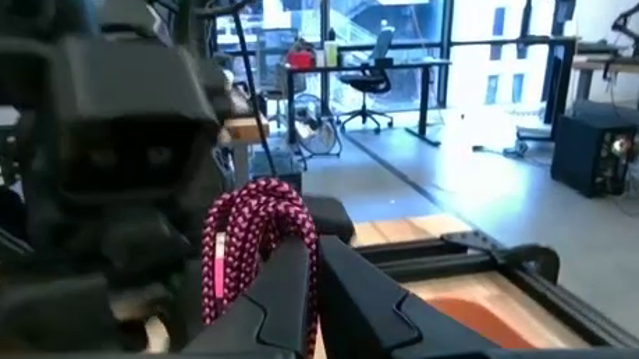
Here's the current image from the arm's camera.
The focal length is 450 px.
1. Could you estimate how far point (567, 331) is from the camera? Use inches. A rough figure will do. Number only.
19
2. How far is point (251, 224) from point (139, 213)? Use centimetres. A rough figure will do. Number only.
7
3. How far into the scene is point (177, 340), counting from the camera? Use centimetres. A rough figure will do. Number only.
15
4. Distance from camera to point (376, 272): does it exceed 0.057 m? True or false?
True
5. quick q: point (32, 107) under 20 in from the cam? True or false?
True
